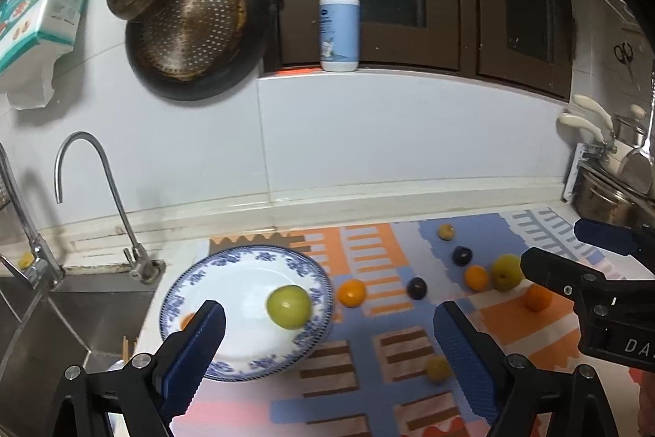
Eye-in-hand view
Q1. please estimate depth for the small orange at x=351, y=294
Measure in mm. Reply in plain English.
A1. Looking through the camera, the small orange at x=351, y=294 is about 308 millimetres away.

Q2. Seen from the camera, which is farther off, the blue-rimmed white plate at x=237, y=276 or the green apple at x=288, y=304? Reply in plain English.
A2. Comparing how far the blue-rimmed white plate at x=237, y=276 and the green apple at x=288, y=304 are from the camera, the farther is the blue-rimmed white plate.

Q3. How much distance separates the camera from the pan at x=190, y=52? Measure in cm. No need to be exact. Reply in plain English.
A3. The pan at x=190, y=52 sits 27 centimetres from the camera.

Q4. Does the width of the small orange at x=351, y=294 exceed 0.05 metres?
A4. no

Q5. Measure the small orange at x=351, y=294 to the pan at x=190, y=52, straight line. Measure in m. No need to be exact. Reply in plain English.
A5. The pan at x=190, y=52 lies at a distance from the small orange at x=351, y=294 of about 0.36 metres.

